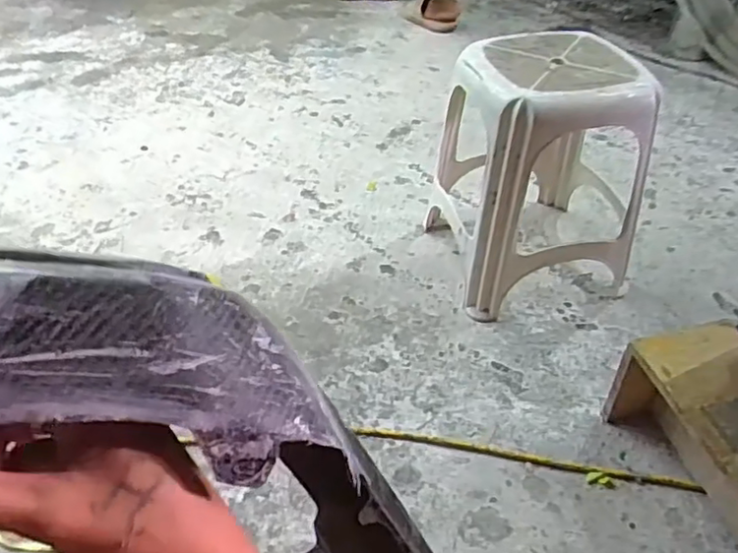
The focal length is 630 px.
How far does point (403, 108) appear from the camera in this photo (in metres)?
2.02

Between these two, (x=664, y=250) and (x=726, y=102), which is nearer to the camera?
(x=664, y=250)

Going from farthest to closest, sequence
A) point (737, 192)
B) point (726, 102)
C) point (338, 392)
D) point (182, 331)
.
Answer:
point (726, 102) → point (737, 192) → point (338, 392) → point (182, 331)

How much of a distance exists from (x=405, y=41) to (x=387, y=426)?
1.79m

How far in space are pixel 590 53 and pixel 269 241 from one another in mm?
792

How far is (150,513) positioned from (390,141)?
66.64 inches

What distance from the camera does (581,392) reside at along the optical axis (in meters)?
1.15

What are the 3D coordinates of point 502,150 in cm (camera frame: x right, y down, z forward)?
(23.1, -21.9, 108.6)

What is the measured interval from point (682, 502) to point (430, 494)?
39.2cm

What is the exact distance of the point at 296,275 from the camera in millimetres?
1386

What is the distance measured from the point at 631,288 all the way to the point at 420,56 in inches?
51.80

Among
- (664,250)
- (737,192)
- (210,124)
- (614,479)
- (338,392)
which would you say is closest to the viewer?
(614,479)

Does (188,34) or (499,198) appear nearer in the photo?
(499,198)

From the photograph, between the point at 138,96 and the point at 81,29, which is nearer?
the point at 138,96

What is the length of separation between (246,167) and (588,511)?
1231 mm

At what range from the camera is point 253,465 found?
266mm

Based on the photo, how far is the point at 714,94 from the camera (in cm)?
219.8

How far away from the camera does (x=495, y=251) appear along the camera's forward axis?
1.20 meters

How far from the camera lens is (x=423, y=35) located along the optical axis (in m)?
2.50

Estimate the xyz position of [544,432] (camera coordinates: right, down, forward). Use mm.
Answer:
(301, 267, 1072)

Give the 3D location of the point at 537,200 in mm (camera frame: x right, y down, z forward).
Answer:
(433, -196, 1608)

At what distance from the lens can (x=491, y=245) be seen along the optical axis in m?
1.20

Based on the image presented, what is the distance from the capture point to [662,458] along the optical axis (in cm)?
104.2
